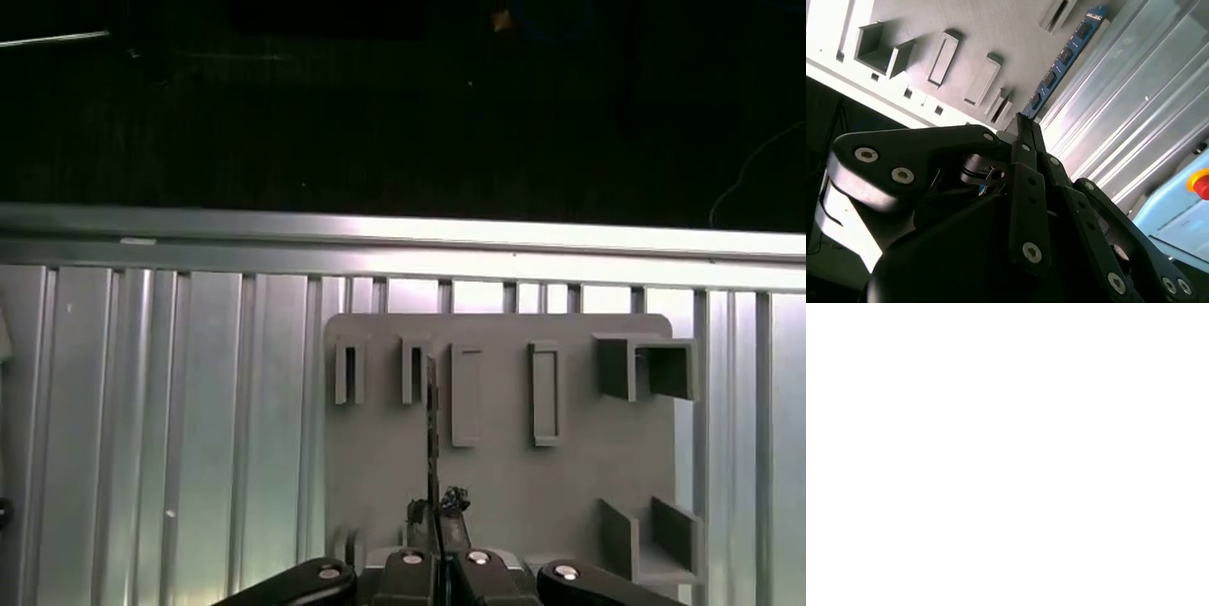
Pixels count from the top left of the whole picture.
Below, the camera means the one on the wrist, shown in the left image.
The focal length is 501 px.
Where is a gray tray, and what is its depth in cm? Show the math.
Position in the image: (504, 494)
Edge pixels: (326, 449), (672, 449)
Size in pixels = 672 - 326 = 346 px
Actual size ≈ 20.5 cm
Distance = focal length × actual size / size in pixels = 501 × 20.5 / 346 = 29.7 cm
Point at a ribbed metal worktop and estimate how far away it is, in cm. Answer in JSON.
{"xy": [190, 417], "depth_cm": 29.5}
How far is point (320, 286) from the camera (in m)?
0.302
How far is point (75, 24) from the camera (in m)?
1.103
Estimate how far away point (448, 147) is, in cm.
110.7
